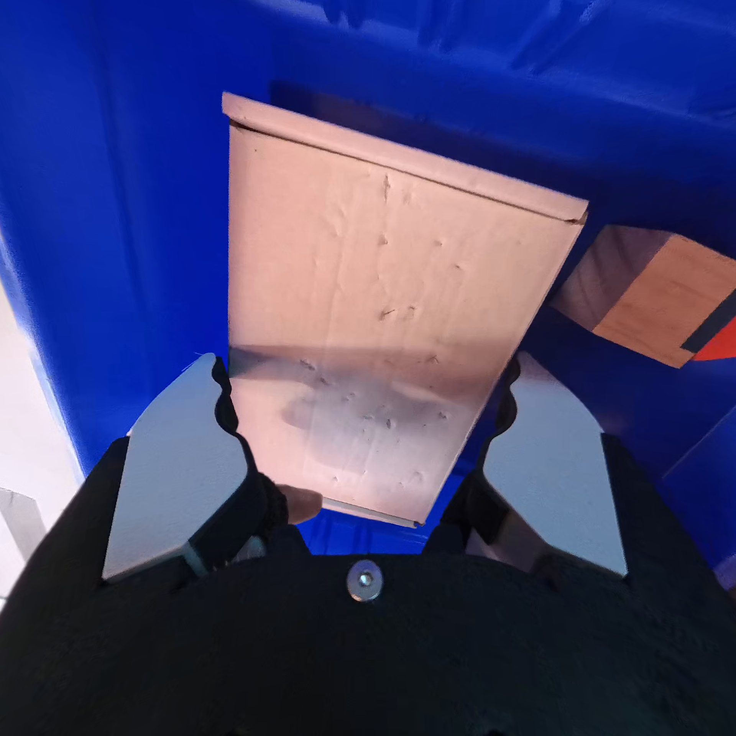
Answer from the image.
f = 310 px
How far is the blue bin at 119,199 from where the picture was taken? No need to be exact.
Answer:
0.08 meters
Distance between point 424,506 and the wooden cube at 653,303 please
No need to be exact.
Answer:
0.12 meters
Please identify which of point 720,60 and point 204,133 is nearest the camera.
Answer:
point 720,60
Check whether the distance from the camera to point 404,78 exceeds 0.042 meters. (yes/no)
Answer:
yes
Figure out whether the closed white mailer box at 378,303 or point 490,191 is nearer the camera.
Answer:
point 490,191
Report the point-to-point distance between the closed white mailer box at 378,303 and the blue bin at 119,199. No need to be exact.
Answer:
0.07 meters
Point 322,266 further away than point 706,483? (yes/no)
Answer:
no
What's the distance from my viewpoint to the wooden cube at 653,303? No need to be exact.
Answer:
0.11 meters
